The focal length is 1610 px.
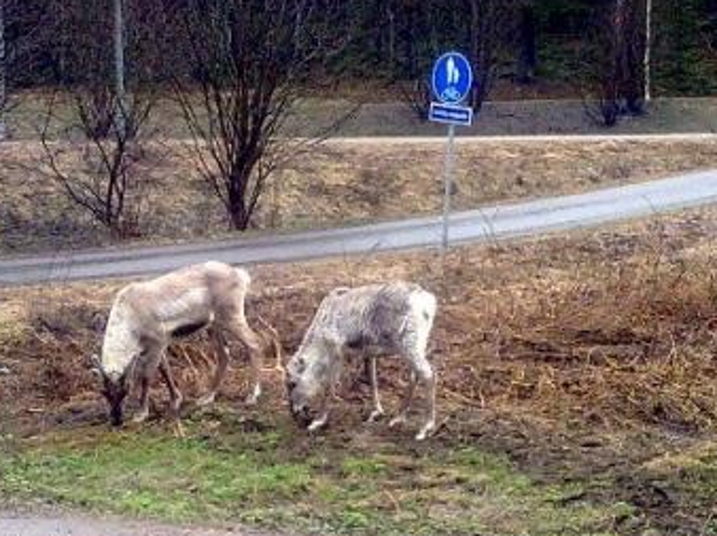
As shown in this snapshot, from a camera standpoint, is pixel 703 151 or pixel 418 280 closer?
pixel 418 280

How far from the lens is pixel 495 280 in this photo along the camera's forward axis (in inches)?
768

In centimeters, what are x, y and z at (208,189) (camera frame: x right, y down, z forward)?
(-318, -165, 3448)

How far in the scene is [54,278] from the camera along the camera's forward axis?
853 inches

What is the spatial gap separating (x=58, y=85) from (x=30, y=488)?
1053 inches

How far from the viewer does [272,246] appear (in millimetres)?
25822

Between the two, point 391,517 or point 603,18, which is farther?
point 603,18

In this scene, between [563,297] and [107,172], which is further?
[107,172]

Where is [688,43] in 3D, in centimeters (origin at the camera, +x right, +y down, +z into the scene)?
(1442, -978, 7171)

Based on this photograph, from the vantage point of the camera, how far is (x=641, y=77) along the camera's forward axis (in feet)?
203

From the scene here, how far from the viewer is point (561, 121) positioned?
6065 cm

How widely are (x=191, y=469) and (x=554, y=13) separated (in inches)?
2520

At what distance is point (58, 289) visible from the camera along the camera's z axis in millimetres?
20113

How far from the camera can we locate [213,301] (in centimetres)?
1376

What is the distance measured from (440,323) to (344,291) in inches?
147

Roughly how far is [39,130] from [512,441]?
1252 inches

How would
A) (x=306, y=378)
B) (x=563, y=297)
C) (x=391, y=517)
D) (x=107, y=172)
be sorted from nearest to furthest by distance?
(x=391, y=517)
(x=306, y=378)
(x=563, y=297)
(x=107, y=172)

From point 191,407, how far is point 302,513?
3.34 metres

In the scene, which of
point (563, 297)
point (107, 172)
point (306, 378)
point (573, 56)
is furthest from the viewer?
point (573, 56)

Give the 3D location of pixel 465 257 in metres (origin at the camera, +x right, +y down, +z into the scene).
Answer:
(1.42, -0.13, 21.44)

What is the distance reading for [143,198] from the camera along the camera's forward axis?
34262mm

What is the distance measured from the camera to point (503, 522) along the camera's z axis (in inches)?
397

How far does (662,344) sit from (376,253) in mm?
7977
